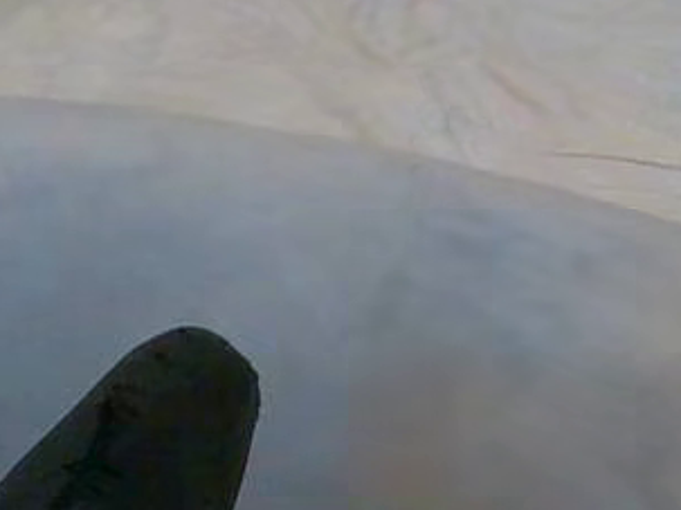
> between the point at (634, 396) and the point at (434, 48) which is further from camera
point at (434, 48)
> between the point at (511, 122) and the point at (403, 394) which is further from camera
point at (511, 122)
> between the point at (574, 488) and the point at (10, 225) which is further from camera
point at (10, 225)
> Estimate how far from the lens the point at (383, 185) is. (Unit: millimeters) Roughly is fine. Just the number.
216
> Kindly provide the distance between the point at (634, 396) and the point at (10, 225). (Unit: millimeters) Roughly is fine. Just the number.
128
